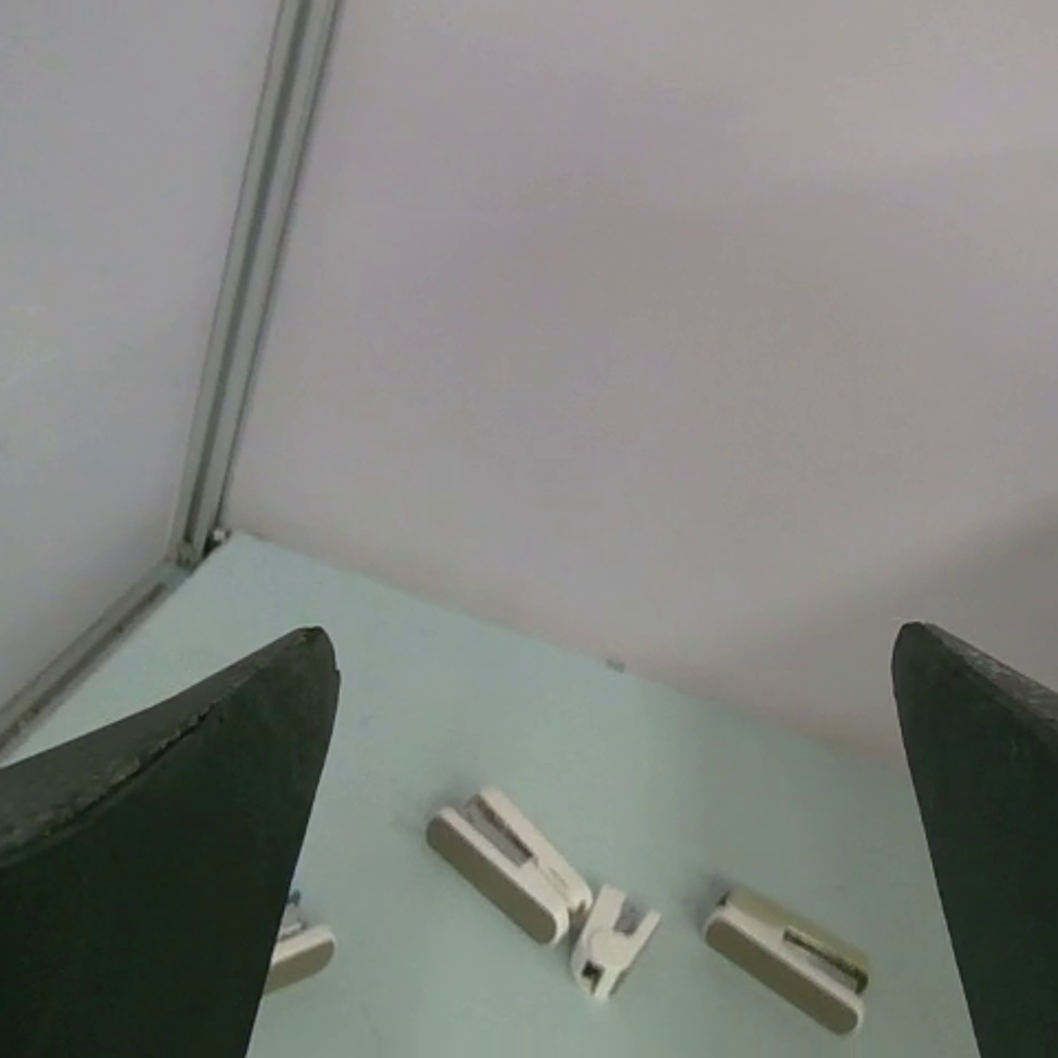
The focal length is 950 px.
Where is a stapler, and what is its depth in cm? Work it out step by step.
Position in the image: (481, 836)
Endpoints: (454, 806), (572, 925)
Size in pixels = √((572 − 454)² + (925 − 806)²) = 168 px
True size ≈ 10.4 cm
Depth = focal length × true size ÷ size in pixels = 950 × 10.4 ÷ 168 = 58.8 cm
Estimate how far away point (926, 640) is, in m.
0.134
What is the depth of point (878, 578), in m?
0.784
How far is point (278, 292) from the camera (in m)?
0.706
